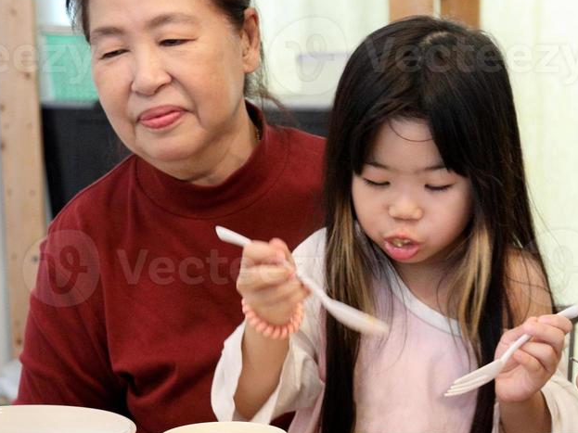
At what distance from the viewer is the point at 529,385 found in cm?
149

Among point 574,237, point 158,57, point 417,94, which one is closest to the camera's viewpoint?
point 417,94

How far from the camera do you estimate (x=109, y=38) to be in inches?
78.0

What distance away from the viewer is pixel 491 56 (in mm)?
1777

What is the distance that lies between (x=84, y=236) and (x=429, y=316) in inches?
25.7

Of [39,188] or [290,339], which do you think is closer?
[290,339]

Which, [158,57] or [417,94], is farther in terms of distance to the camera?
[158,57]

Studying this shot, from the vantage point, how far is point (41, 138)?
3.63m

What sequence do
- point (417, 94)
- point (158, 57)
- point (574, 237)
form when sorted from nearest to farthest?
point (417, 94) < point (158, 57) < point (574, 237)

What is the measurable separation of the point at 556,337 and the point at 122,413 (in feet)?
3.27

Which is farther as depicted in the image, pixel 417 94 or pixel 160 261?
pixel 160 261

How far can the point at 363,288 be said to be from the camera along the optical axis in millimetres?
1830

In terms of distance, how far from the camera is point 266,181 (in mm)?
2149

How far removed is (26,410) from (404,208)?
1.88 ft

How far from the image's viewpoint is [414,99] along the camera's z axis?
1657 mm

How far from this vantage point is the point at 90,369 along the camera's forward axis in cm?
214

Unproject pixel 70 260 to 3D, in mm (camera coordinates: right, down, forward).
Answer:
(-369, 75, 2140)

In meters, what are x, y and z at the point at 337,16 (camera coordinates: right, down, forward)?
(0.14, -0.56, 3.51)

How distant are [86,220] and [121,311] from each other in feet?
0.62

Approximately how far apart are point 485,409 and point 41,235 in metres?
2.12

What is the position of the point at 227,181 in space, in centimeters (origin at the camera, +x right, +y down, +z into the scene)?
(-10, -6, 213)

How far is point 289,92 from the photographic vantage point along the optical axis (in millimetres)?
3530

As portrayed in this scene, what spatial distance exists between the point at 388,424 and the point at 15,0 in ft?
7.24
